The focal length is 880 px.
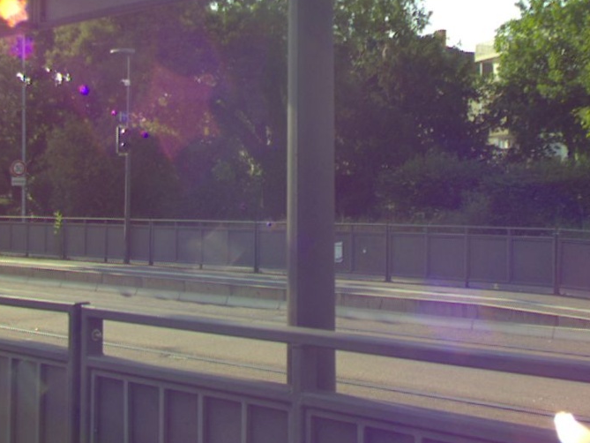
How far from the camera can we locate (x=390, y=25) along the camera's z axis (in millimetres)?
39853

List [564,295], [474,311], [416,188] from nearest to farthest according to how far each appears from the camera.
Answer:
[474,311], [564,295], [416,188]

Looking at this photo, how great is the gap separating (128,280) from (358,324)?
472cm

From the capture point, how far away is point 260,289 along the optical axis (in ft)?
43.8

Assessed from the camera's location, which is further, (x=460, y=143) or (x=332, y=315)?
(x=460, y=143)

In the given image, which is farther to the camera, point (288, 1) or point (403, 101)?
point (403, 101)

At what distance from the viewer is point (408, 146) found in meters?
32.2

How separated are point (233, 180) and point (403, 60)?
7898 mm

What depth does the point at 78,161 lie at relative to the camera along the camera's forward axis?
3126 centimetres

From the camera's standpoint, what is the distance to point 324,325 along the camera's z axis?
11848mm

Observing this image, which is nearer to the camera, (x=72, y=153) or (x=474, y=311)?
(x=474, y=311)

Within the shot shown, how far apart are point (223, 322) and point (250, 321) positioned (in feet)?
1.72

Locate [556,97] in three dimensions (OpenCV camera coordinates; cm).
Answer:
(858, -403, 3010)

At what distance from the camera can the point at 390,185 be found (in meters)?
28.5

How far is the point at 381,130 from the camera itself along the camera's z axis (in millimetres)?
31648

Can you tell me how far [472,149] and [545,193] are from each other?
21.8ft

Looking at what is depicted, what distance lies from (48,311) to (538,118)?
72.3ft

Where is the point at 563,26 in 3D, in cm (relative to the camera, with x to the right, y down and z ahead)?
(915, -656, 3113)

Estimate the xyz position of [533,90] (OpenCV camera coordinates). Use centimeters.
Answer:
(834, -455, 3202)

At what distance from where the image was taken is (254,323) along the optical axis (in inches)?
464

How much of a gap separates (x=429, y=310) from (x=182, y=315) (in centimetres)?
340

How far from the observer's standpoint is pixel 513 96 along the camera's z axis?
106 feet

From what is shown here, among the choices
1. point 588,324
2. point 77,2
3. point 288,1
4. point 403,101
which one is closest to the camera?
point 288,1
